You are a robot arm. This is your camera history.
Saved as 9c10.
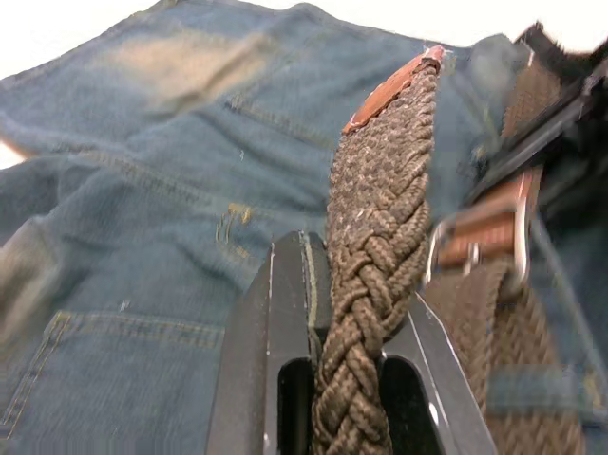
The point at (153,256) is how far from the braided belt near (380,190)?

200 millimetres.

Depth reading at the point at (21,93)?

392 millimetres.

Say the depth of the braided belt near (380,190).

71 millimetres.

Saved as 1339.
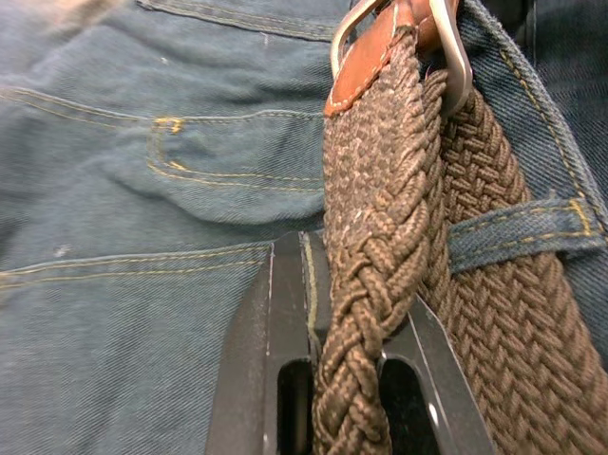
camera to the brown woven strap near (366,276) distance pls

61 millimetres.

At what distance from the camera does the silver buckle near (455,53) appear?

81 millimetres.

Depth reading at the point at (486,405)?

77 millimetres.

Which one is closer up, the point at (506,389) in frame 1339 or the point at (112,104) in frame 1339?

The point at (506,389) in frame 1339.

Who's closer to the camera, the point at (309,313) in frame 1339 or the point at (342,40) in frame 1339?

The point at (309,313) in frame 1339.

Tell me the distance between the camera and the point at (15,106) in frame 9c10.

376 millimetres.

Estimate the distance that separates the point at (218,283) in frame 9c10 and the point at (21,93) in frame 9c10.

350 millimetres.

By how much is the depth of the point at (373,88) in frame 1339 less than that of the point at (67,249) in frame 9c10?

152 millimetres.

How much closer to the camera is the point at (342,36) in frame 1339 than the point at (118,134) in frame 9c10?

209 millimetres.

